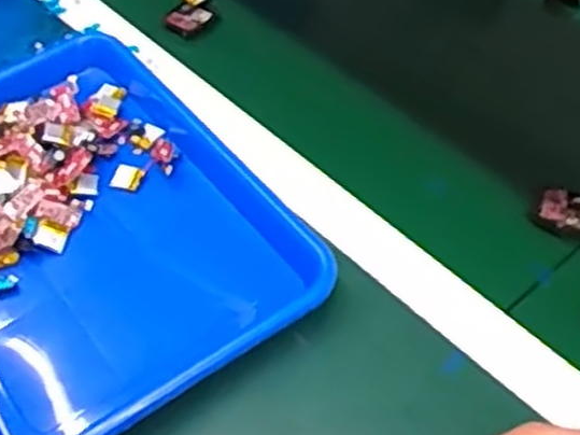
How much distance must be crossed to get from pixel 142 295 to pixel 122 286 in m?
0.02

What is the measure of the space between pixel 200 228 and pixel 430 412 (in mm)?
204

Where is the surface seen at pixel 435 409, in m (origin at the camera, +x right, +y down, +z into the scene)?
(0.089, 0.118, 0.505)

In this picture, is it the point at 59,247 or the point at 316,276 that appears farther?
the point at 59,247

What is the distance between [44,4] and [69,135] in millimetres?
203

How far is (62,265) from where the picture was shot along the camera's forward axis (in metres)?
0.57

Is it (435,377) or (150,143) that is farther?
(150,143)

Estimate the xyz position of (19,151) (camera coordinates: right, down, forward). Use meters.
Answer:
(-0.197, -0.048, 0.603)

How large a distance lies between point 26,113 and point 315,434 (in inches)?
12.70

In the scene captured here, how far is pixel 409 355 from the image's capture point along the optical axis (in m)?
0.52

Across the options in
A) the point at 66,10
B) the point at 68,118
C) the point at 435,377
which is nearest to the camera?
the point at 435,377

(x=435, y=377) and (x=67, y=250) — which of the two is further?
(x=67, y=250)

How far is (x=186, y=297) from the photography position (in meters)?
0.56

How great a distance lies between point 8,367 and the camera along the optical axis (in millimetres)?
519

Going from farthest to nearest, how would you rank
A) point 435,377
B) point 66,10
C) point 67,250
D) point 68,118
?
1. point 66,10
2. point 68,118
3. point 67,250
4. point 435,377

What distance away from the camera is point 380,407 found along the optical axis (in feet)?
1.67

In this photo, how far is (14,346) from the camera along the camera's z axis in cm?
53.1

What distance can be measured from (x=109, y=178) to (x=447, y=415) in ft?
0.97

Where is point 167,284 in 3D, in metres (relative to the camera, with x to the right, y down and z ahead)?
(-0.084, 0.046, 0.564)

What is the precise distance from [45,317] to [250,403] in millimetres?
152

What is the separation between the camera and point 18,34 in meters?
0.74

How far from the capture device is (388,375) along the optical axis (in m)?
0.52

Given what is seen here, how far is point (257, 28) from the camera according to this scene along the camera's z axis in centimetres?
73.8
